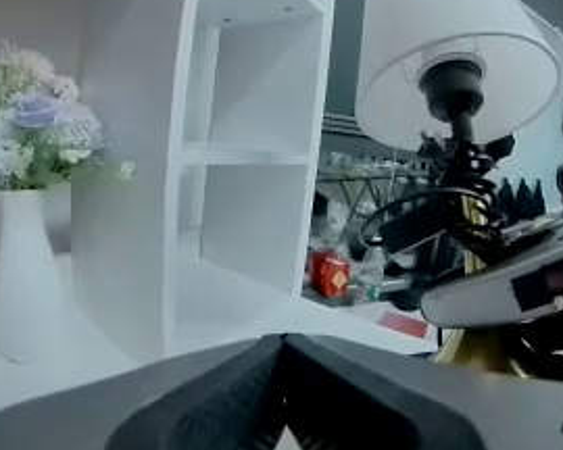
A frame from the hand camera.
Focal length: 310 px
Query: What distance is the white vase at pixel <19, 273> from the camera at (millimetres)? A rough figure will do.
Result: 275 mm
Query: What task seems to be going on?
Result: The gripper seems to be approaching a white tabletop with a shelf unit, but the exact task isn't clear.
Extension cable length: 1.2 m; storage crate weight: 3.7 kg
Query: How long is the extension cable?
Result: 1.2 m
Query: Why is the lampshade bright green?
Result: It isn't green; it's white.
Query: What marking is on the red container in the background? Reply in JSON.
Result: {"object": "red container", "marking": "pale diamond-shaped label"}
